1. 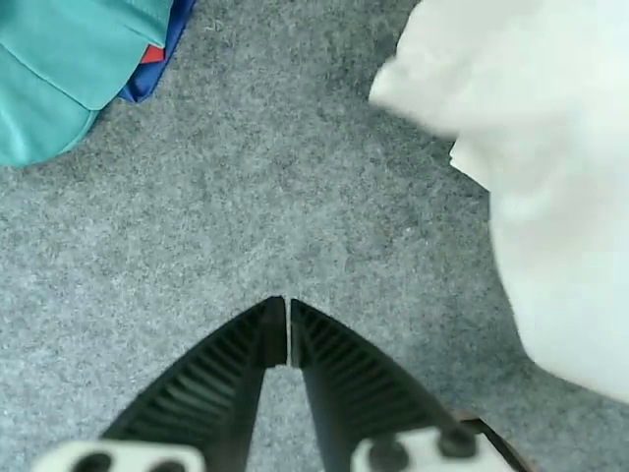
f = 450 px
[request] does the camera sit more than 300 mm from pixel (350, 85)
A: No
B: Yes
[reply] A
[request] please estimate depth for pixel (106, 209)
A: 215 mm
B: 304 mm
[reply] A
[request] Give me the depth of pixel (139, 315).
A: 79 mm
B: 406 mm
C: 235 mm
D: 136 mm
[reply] C
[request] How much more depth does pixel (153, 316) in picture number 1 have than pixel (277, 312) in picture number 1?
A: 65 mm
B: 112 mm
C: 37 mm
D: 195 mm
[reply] B
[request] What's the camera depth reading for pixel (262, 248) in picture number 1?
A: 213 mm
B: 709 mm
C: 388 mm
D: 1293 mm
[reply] A
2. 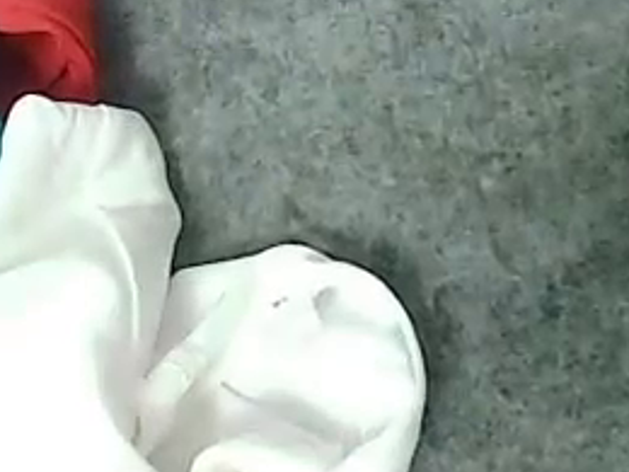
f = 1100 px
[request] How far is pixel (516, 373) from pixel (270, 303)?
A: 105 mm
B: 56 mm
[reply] B
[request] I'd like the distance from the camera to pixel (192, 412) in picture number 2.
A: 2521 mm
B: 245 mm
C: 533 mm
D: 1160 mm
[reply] B
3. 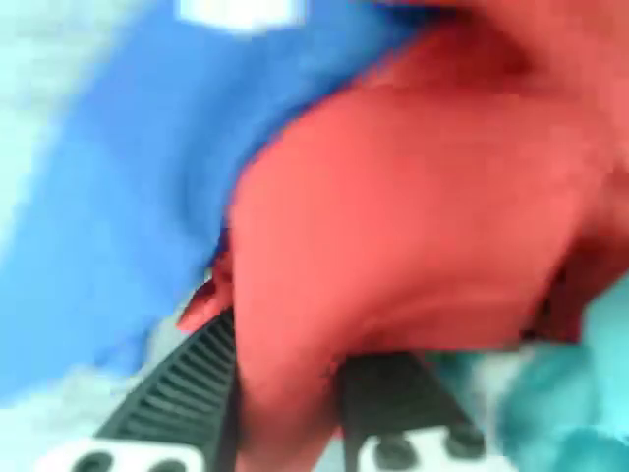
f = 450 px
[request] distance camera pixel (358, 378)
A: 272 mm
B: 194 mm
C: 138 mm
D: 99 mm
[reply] D
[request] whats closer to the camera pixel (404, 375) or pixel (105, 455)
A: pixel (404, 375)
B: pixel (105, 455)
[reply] B
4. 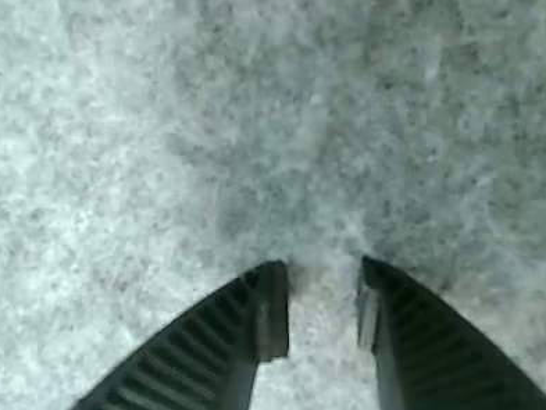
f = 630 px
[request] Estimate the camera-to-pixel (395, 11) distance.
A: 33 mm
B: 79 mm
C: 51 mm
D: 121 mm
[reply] D
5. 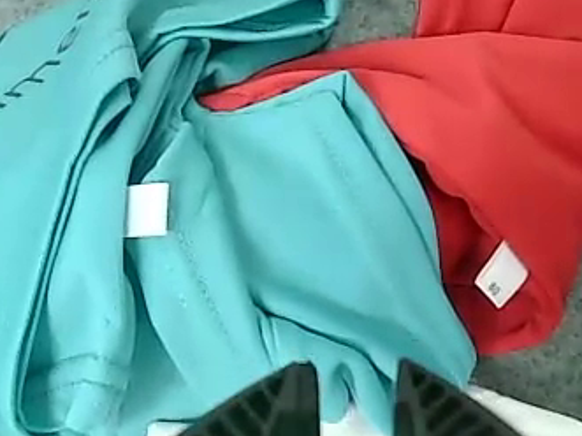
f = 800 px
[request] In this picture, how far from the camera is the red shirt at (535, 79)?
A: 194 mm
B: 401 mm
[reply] A
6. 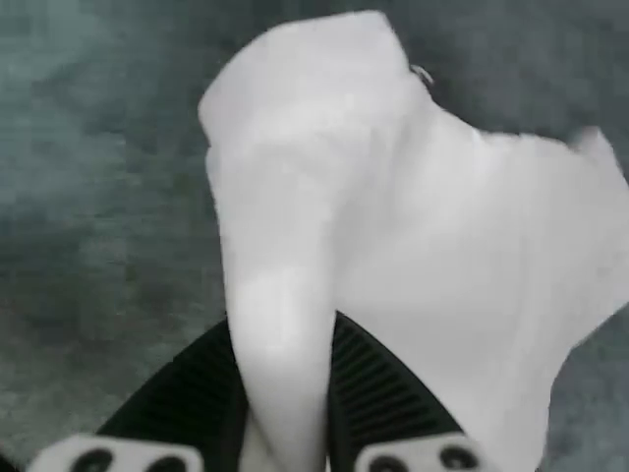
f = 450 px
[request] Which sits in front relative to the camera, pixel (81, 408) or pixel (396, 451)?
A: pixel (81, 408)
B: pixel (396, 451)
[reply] B
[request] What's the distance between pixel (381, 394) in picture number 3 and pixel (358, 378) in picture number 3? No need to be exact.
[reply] 8 mm
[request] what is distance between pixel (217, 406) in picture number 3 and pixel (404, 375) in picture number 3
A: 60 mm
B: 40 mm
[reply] B
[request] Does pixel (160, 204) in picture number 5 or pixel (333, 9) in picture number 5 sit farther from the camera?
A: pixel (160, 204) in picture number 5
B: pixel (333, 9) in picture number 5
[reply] B
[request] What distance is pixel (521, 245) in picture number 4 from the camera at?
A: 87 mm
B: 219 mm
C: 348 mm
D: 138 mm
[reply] D
